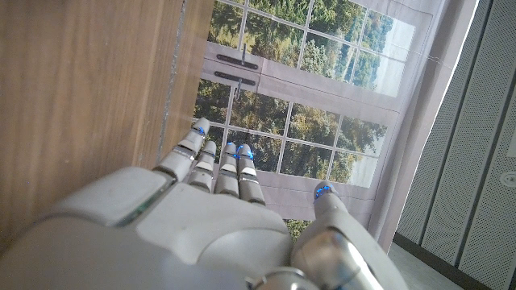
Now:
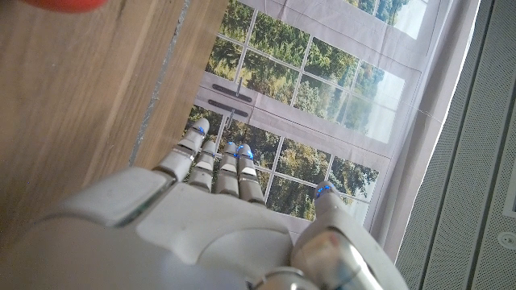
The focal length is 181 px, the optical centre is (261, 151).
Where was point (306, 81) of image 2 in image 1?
[312, 40]
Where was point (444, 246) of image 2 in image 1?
[448, 189]
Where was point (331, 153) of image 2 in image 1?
[340, 113]
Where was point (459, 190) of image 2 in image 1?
[466, 137]
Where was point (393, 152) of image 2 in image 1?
[401, 106]
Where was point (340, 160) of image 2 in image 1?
[349, 119]
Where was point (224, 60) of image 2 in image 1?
[225, 26]
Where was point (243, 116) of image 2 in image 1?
[250, 85]
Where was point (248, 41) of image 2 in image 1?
[248, 2]
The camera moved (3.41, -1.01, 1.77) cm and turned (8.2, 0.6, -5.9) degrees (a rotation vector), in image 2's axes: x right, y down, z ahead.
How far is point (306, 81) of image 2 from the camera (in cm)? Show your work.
Match in image 1: (312, 40)
Lens distortion: small, but non-square pixels can throw off triangulation
Depth by eye ≈ 60.8 cm
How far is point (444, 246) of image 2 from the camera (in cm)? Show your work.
Match in image 1: (448, 189)
Lens distortion: small, but non-square pixels can throw off triangulation
Depth by eye ≈ 107.8 cm
